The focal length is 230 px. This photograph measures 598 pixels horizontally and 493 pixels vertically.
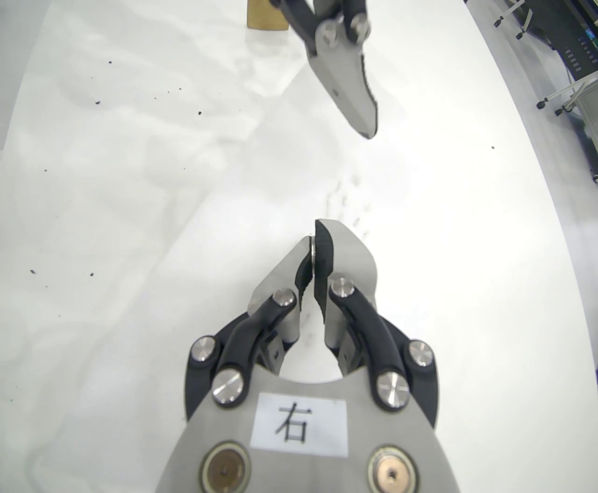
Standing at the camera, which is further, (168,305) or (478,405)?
(478,405)

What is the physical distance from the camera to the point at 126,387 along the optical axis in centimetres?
13.2

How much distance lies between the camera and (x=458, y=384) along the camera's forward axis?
7.31 inches

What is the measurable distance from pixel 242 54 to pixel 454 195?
0.265 m

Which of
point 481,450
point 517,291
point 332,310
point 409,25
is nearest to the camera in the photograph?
point 332,310

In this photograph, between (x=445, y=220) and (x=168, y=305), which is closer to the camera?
(x=168, y=305)

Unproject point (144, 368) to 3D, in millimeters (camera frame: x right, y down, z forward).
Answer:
(-103, 86, 137)

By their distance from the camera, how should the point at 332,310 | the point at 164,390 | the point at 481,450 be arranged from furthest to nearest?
the point at 481,450
the point at 164,390
the point at 332,310

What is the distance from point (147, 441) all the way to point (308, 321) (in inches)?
5.07

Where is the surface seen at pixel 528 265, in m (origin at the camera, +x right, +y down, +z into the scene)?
(0.259, 0.035, 0.244)

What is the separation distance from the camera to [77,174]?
0.512 ft

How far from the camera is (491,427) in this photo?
18.4 centimetres

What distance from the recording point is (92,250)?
147mm

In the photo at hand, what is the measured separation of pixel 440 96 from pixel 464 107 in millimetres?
40

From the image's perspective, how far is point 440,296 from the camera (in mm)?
202

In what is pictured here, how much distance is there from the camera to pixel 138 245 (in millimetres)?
155

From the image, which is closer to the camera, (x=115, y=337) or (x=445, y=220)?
(x=115, y=337)

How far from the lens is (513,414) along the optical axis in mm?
193

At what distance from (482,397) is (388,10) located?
1.580 ft

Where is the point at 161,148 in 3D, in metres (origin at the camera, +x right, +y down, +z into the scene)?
(-0.114, -0.071, 0.175)

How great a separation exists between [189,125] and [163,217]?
83mm

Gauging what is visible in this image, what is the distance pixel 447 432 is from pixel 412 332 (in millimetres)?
88

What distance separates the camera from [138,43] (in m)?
0.193
